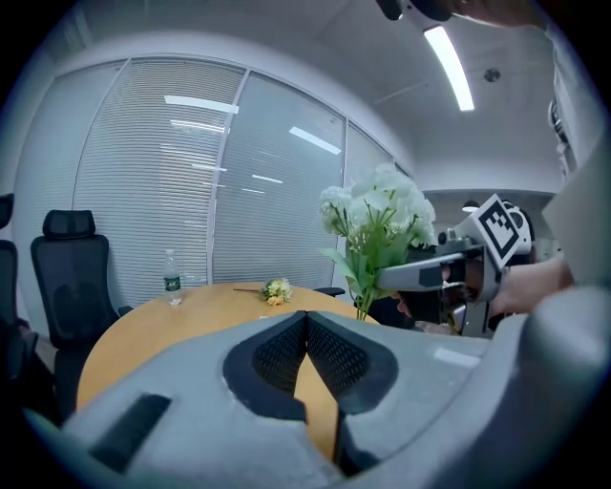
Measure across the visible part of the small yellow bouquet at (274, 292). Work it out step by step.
Actual size ≈ 13.9 cm
Opposite edges: (264, 298), (289, 285)
Apparent size = sqrt((289 - 264)^2 + (298 - 285)^2) = 28 px
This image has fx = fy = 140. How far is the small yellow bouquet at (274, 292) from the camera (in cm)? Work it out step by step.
Distance from the camera = focal length * actual size / apparent size = 140 * 13.9 / 28 = 69.5 cm
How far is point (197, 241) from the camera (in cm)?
77.5
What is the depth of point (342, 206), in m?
0.17
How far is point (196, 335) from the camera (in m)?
0.34
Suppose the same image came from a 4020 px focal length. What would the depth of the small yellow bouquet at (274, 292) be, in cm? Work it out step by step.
Distance from the camera = focal length * actual size / apparent size = 4020 * 13.9 / 28 = 1995.6 cm
